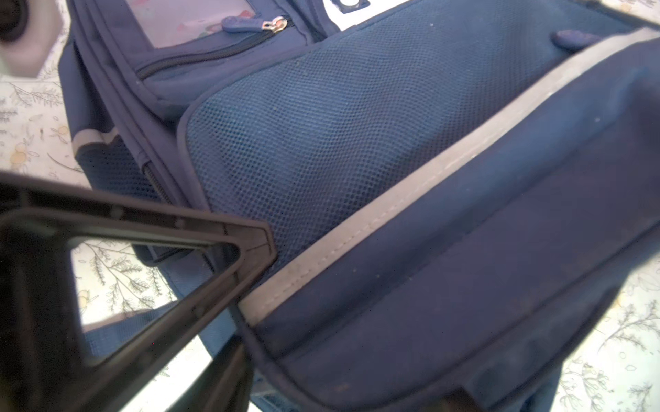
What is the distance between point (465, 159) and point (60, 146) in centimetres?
33.5

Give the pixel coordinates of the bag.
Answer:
[428, 214]

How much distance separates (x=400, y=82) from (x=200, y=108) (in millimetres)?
103

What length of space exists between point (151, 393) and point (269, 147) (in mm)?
218

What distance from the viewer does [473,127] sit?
3.95 inches

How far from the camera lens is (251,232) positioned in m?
0.087

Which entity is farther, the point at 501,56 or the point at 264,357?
the point at 501,56

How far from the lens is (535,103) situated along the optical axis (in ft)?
0.300

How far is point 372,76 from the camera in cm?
12.4

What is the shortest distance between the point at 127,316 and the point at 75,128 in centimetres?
14.3

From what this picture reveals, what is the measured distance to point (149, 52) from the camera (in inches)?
5.73

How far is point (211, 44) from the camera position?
147 millimetres

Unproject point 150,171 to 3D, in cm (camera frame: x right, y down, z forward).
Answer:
(-8.8, -1.4, 11.6)

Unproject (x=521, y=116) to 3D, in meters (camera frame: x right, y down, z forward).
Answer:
(0.075, -0.030, 0.088)

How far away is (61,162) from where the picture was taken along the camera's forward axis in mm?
217

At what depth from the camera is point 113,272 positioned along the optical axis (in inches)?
7.91

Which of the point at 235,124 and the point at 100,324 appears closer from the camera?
the point at 235,124

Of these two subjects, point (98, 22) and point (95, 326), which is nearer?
point (98, 22)
